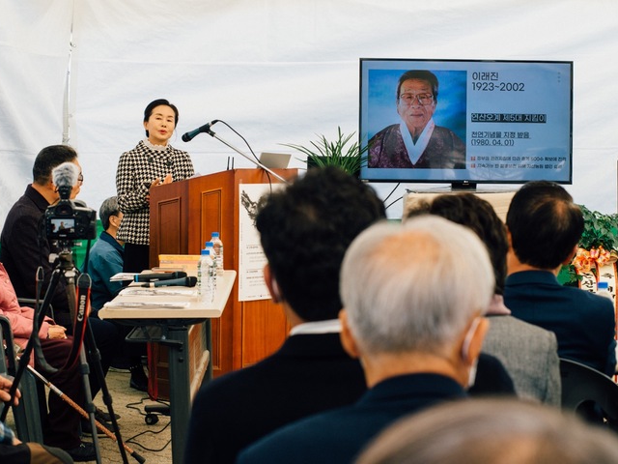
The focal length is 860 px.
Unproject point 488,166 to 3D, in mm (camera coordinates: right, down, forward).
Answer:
(1117, -406, 5357)

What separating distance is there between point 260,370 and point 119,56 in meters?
5.04

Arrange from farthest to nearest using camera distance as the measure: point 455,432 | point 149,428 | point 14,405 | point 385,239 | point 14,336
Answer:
point 149,428, point 14,336, point 14,405, point 385,239, point 455,432

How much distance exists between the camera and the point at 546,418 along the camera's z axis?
39 centimetres

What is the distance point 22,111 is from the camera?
5.59 metres

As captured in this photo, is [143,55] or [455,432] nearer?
[455,432]

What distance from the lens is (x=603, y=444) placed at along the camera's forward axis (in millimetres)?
384

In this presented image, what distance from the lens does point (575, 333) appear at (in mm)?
2103

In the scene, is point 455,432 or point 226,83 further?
point 226,83

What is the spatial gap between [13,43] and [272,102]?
1735 mm

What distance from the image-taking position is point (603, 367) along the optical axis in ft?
7.14

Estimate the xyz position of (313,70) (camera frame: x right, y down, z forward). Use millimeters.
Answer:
(30, -1118, 5926)

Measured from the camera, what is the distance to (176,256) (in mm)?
3757

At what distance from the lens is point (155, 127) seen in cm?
484

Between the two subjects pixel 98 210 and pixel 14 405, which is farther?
pixel 98 210

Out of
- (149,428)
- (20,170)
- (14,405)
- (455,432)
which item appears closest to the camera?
(455,432)

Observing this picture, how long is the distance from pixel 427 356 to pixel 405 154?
4457mm

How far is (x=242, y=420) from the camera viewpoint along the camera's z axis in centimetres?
113

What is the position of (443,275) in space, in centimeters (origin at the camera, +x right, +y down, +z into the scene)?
(14, 5, 89)

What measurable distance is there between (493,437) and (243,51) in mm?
5704

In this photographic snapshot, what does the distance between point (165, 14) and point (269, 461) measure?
5.32m

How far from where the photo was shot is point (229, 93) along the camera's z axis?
5.91 metres

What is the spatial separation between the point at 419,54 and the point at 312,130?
89 centimetres
